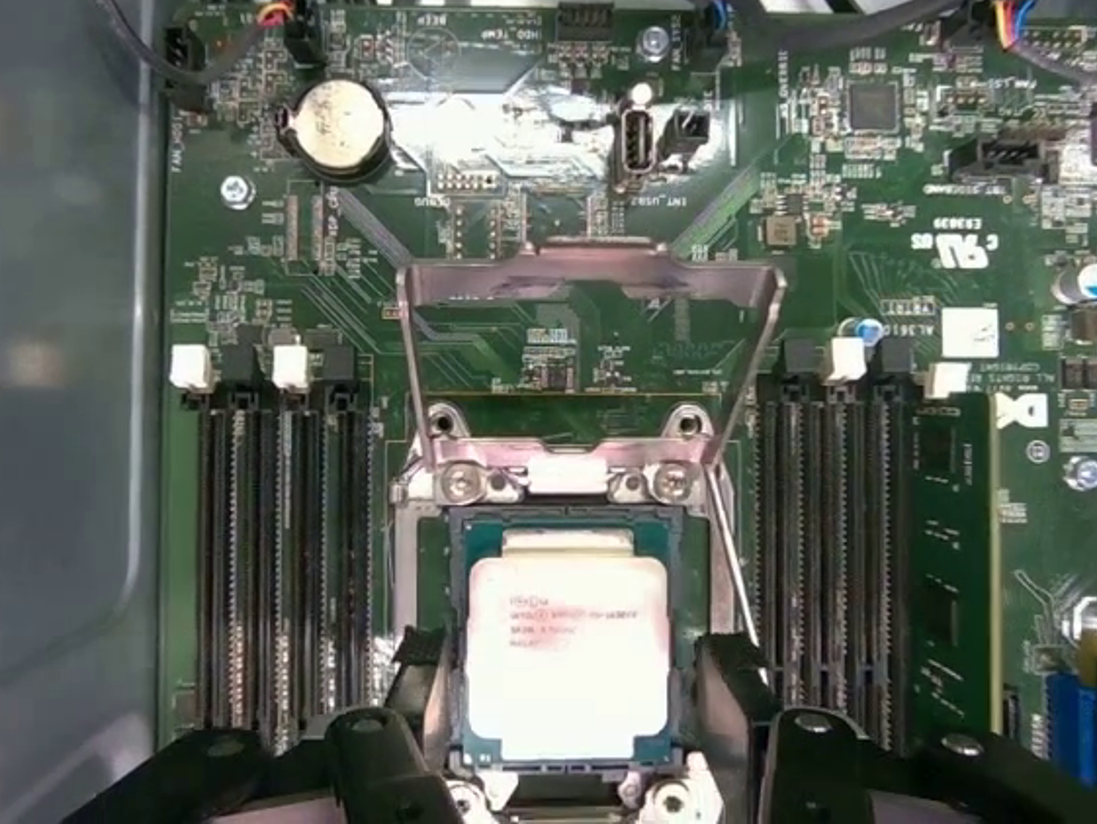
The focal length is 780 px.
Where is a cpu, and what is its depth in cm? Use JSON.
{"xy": [566, 658], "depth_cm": 16.8}
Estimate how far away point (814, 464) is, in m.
0.177
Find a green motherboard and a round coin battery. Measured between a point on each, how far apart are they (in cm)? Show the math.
Green motherboard: at (886, 198), depth ~ 18.2 cm
Round coin battery: at (335, 132), depth ~ 17.2 cm
Difference in the image plane ~ 12.9 cm
Depth difference = 18.2 - 17.2 = 1.0 cm
Total distance = sqrt(difference in the image plane**2 + depth difference**2) = sqrt(12.9**2 + 1.0**2) = 12.9 cm
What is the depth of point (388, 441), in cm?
17.6
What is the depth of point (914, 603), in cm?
17.2
